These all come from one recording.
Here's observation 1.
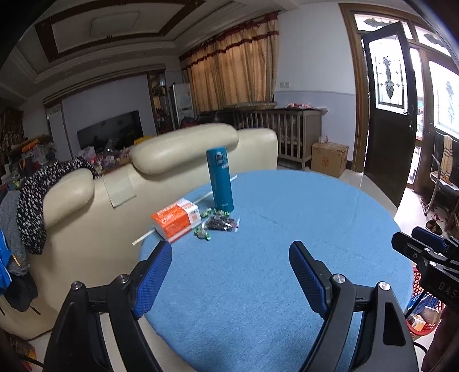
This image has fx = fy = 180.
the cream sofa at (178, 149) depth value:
2 ft
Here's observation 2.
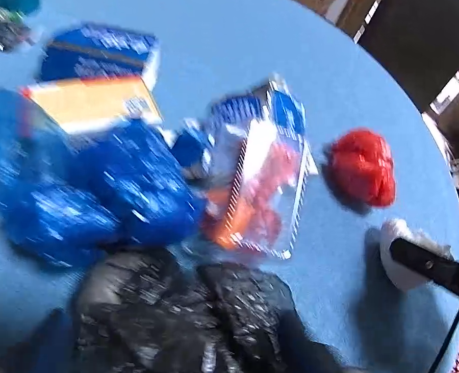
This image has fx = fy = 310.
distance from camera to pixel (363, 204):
1 ft
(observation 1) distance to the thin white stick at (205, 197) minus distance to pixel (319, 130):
-5 ft
